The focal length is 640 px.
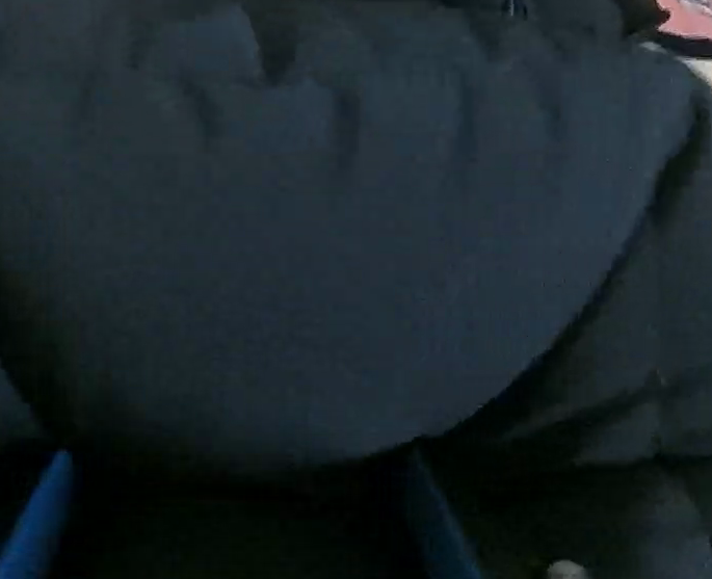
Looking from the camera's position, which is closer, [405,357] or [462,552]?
[462,552]

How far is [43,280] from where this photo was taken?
95mm

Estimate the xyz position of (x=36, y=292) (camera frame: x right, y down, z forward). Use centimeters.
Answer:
(-5.2, 0.1, 9.5)

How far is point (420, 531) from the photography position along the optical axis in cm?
10.4

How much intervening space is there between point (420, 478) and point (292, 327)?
0.114ft

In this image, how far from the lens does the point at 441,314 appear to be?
0.365ft

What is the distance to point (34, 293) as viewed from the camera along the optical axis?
95mm

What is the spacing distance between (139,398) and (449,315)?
0.180ft

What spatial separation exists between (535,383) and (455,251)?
0.031 metres

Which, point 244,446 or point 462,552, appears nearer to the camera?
point 462,552

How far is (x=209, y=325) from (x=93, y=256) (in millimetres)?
22

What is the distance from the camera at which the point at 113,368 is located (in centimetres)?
9.9

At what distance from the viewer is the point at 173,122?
0.103 metres

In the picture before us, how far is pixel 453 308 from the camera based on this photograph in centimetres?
11.2

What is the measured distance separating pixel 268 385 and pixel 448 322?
33mm

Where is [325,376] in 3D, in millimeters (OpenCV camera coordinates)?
(-5, 15, 107)

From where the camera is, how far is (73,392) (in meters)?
0.099

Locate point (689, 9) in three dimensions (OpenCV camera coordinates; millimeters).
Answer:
(374, -292, 576)

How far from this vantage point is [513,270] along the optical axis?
11.4 cm
